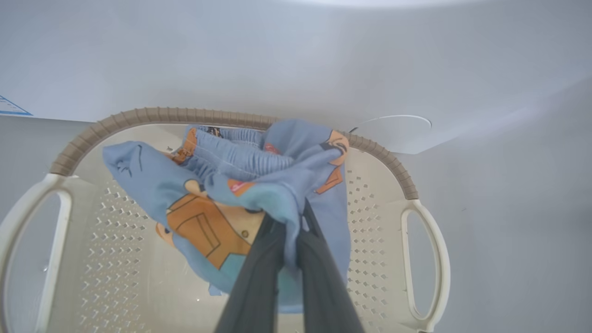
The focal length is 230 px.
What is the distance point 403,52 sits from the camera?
157mm

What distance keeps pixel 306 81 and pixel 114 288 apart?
273 mm

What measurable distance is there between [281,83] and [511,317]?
20.57 inches

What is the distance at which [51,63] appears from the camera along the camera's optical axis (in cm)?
13.7

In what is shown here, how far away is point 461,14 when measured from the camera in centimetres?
12.9

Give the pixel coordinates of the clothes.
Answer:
(277, 194)

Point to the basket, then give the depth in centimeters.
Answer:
[379, 217], 22.4 centimeters

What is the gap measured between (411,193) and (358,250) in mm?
91

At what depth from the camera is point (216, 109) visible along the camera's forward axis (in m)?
0.21

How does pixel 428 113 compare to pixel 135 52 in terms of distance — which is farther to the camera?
pixel 428 113

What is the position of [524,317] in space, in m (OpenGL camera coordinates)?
(0.394, -0.269, -0.359)

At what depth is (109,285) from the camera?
21.2 cm

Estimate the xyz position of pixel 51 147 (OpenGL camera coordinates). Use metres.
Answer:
(-0.291, 0.017, -0.254)

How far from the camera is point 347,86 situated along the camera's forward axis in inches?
7.51

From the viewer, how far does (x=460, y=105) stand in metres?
0.23

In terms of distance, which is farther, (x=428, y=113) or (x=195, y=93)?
(x=428, y=113)

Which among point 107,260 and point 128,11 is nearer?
point 128,11

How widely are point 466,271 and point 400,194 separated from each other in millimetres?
286

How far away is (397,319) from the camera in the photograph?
189 mm
